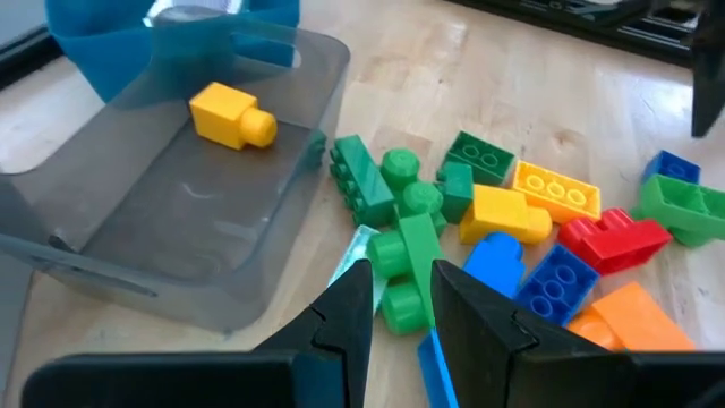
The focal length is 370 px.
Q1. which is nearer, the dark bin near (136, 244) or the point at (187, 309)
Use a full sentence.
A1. The dark bin near (136, 244) and the point at (187, 309) differ in depth, and the closer of them is the point at (187, 309).

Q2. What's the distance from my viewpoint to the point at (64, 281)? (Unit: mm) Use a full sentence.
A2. The distance from the camera to the point at (64, 281) is 201 millimetres.

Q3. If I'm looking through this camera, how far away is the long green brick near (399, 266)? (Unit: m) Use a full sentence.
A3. The long green brick near (399, 266) sits 0.206 metres from the camera.

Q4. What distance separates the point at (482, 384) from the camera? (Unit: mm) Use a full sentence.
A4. The camera sees the point at (482, 384) at a depth of 71 millimetres.

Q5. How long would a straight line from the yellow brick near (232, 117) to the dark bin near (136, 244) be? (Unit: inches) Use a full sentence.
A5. From the yellow brick near (232, 117) to the dark bin near (136, 244) it is 4.2 inches.

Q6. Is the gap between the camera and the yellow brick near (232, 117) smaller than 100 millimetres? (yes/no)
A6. no

